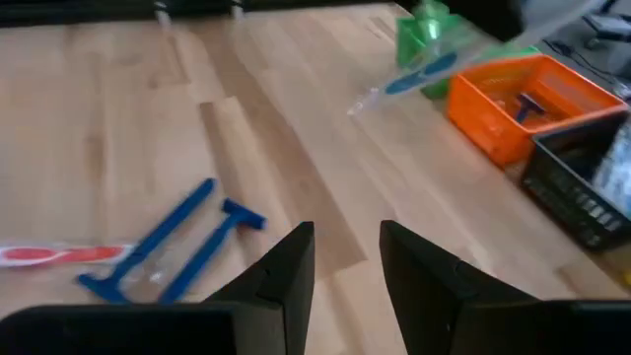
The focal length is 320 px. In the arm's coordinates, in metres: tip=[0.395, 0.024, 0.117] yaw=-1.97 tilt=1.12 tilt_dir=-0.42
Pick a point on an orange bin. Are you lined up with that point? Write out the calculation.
Orange bin: at (483, 100)
Where the gripper would land if lowered vertically: (329, 344)
Gap right in the image ≈ 0.153 m
Gap up in the image ≈ 0.209 m
Image right, in the arm's axes = (cos(yaw), sin(yaw)) = (cos(-1.97), sin(-1.97)) = (-0.389, -0.921)
Image up, in the arm's axes = (-sin(yaw), cos(yaw)) = (0.921, -0.389)
Move = gap right × image right + gap up × image up = 0.153 × (-0.389, -0.921) + 0.209 × (0.921, -0.389) = (0.133, -0.222) m
Goal = tip + move = (0.395, 0.024) + (0.133, -0.222) = (0.528, -0.198) m
Length of the move = √(0.133² + (-0.222)²) = 0.259 m
Lined up (within 0.02 m)? 0.259 ≥ 0.02, so no
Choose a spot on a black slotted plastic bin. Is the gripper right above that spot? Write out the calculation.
Black slotted plastic bin: at (570, 149)
Where the gripper would land if lowered vertically: (329, 344)
Gap right in the image ≈ 0.247 m
Gap up in the image ≈ 0.180 m
Image right, in the arm's axes = (cos(yaw), sin(yaw)) = (cos(-1.97), sin(-1.97)) = (-0.389, -0.921)
Image up, in the arm's axes = (-sin(yaw), cos(yaw)) = (0.921, -0.389)
Move = gap right × image right + gap up × image up = 0.247 × (-0.389, -0.921) + 0.180 × (0.921, -0.389) = (0.070, -0.298) m
Goal = tip + move = (0.395, 0.024) + (0.070, -0.298) = (0.465, -0.274) m
Length of the move = √(0.070² + (-0.298)²) = 0.306 m
Lined up (within 0.02 m)? 0.306 ≥ 0.02, so no
